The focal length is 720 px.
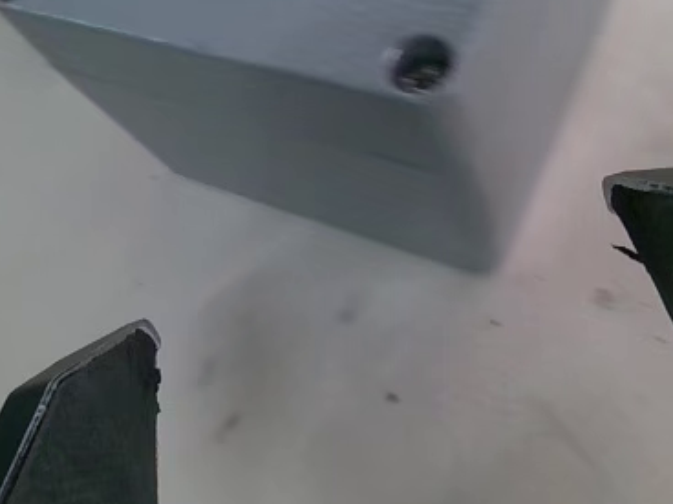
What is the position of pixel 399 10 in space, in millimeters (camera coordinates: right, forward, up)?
(8, 92, 31)

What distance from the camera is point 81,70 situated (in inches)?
5.19

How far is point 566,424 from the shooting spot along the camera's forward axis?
125mm

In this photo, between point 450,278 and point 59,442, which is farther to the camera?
point 450,278

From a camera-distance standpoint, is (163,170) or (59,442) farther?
(163,170)

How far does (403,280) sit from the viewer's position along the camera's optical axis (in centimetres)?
14.3

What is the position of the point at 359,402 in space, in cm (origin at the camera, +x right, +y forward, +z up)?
(0.4, 13.9, -2.9)

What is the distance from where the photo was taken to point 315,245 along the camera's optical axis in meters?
0.152

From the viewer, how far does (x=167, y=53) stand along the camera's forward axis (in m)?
0.106

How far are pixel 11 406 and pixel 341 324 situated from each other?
2.89 inches

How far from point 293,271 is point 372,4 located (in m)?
0.070

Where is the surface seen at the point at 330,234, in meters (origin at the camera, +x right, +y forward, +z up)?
(-0.001, 0.151, 0.004)

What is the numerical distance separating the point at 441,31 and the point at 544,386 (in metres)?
0.069

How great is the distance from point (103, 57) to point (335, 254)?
0.060 meters

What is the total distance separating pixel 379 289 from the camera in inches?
5.69

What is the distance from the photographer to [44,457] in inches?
2.94

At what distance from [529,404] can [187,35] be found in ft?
0.277

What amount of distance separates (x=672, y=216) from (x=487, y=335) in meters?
0.054

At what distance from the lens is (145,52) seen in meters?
0.110

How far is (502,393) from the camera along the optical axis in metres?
0.130
